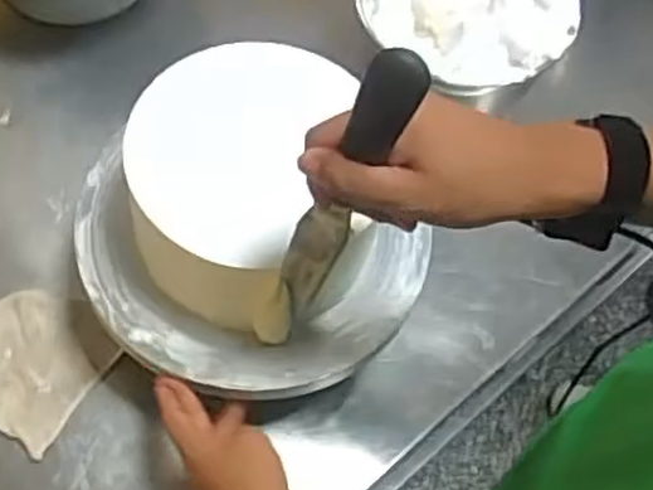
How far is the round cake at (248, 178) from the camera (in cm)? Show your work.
Edge pixels: (284, 45), (204, 322)
Physical size ≈ 21.9 cm
Size in pixels = √((284 - 204)² + (322 - 45)²) = 288 px
Focal length ≈ 860 px
Depth = focal length · physical size / size in pixels = 860 · 21.9 / 288 = 65.4 cm
